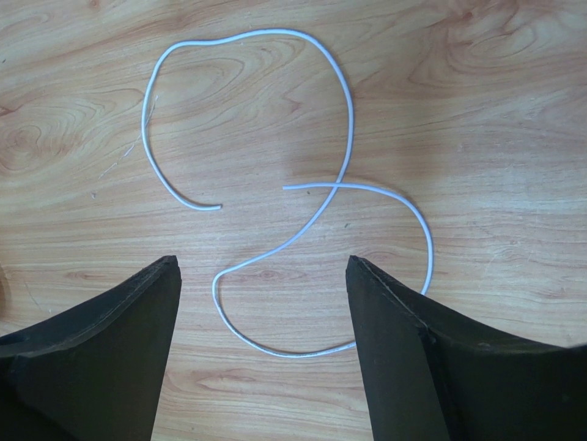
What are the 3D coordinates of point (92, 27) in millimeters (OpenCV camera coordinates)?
(-111, -106, 207)

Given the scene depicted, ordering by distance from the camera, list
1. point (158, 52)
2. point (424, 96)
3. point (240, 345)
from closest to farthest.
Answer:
point (424, 96) < point (158, 52) < point (240, 345)

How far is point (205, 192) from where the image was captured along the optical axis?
0.222m

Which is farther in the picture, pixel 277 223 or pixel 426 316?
pixel 277 223

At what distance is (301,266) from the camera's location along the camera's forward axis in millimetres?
220

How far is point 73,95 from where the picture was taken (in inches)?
8.90

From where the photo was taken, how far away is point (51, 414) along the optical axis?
6.0 cm

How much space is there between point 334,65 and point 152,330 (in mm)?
135

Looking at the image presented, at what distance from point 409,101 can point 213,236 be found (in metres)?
0.128

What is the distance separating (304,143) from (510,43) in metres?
0.093

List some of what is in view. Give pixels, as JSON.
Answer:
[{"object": "white cable", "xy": [351, 120]}]

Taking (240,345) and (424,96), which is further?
(240,345)

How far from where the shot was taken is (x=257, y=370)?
25.7cm

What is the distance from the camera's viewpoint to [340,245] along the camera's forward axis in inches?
8.25

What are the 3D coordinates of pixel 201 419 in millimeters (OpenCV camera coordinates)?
(-69, 149, 290)

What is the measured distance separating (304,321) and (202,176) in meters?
0.103

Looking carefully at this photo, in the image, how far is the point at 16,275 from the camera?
30.1 centimetres

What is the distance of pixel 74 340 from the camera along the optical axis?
0.231ft
